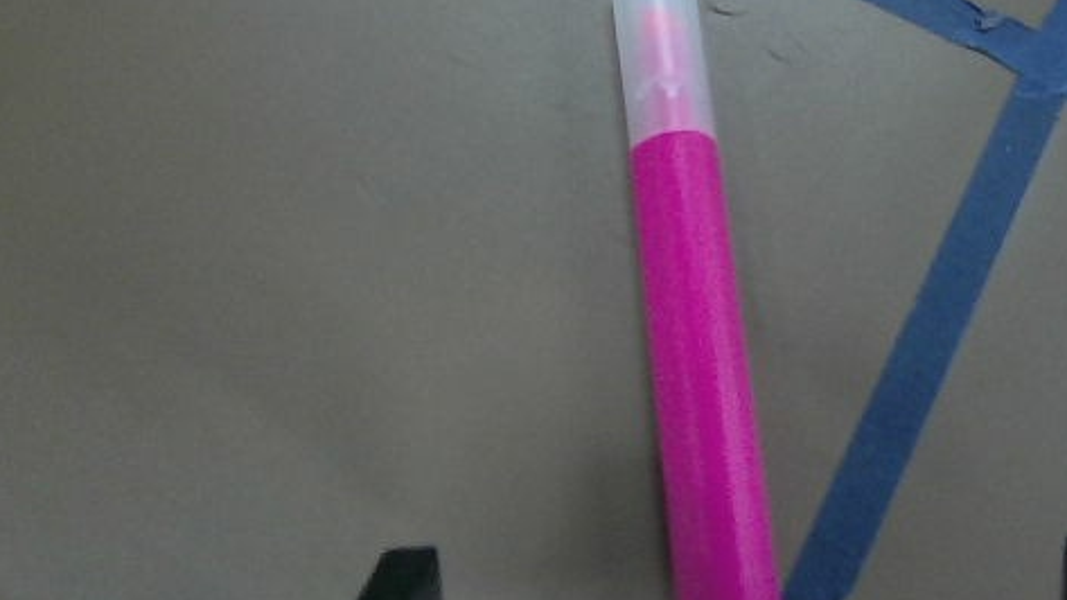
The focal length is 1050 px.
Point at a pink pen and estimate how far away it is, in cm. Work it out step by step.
Pixel: (720, 537)
Edge pixels: (650, 349), (742, 338)
Size in the image = √((742 − 650)² + (349 − 338)²) = 93 px
Actual size ≈ 1.5 cm
Depth = focal length × actual size / size in the image = 1050 × 1.5 / 93 = 16.9 cm
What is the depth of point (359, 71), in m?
0.194
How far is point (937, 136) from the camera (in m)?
0.194
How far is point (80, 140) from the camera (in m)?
0.188
